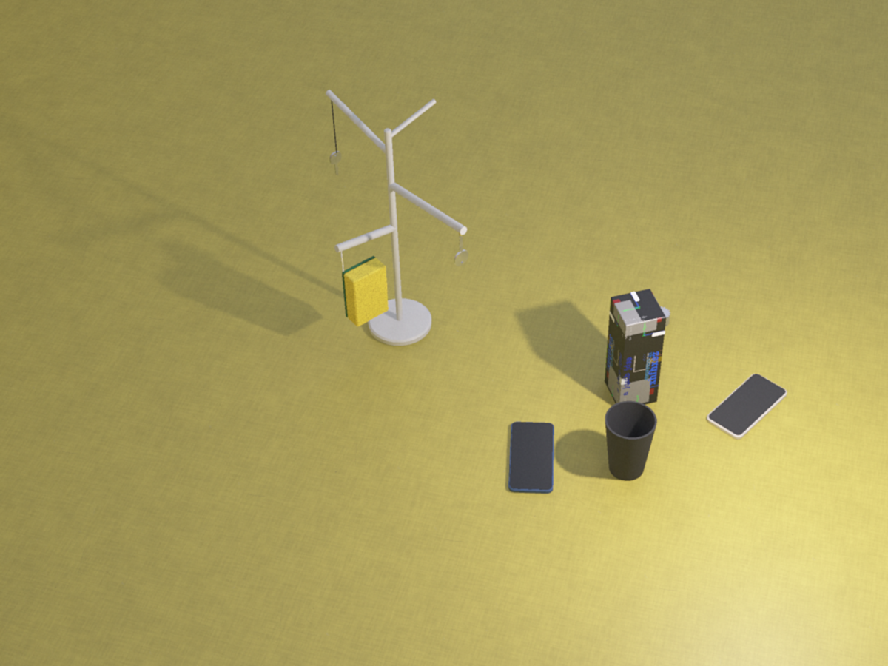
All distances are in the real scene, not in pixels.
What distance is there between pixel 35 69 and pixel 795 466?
1.85m

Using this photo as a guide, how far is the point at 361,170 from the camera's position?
289.7cm

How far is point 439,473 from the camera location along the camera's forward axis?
233.2 cm

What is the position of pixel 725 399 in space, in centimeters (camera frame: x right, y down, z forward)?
(46.6, 11.0, 242.1)

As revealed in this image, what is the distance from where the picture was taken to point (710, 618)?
6.964 feet

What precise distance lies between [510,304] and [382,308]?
0.867 ft

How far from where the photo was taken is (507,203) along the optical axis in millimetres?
2813

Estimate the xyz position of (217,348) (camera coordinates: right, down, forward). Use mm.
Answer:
(-395, 26, 2549)

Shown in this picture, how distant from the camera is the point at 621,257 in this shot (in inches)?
105.95

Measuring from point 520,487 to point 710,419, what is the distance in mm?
342

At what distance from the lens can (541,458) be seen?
233.8cm

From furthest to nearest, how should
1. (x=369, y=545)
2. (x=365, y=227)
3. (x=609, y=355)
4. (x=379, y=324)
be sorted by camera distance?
(x=365, y=227), (x=379, y=324), (x=609, y=355), (x=369, y=545)

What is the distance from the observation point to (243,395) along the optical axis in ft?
8.09

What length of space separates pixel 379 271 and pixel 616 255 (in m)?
0.52

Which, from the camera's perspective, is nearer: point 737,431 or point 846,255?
point 737,431

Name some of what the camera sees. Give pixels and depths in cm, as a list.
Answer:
- cup (629, 438): 222.5 cm

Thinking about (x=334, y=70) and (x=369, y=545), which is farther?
(x=334, y=70)

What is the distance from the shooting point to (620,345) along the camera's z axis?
7.658ft
